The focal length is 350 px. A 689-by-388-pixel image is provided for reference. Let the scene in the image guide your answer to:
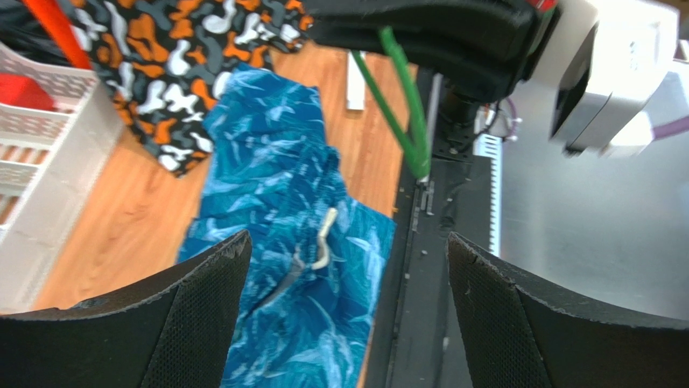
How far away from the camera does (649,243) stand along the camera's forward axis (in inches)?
21.06

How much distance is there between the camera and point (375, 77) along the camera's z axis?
0.652 metres

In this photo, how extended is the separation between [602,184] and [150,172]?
2.383 ft

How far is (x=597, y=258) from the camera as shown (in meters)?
0.515

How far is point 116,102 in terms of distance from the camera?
0.473m

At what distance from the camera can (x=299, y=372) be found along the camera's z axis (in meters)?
0.382

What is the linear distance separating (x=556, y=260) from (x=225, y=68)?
2.002 feet

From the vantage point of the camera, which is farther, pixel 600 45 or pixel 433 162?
pixel 433 162

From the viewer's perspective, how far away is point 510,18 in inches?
6.29

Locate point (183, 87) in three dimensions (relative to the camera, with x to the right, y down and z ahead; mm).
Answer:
(-266, -176, 557)

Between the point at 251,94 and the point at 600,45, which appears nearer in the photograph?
the point at 600,45

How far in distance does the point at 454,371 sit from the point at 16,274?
533 mm

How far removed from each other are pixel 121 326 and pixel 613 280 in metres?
0.618

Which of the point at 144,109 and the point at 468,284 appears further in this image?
the point at 144,109

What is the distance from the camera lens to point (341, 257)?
1.477 feet

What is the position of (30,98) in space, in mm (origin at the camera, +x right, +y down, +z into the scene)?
(-471, -145, 510)

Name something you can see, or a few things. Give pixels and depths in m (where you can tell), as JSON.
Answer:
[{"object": "hanger", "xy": [405, 105]}, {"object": "white drawstring", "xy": [322, 236], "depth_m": 0.452}]

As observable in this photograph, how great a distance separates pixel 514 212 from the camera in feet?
1.773
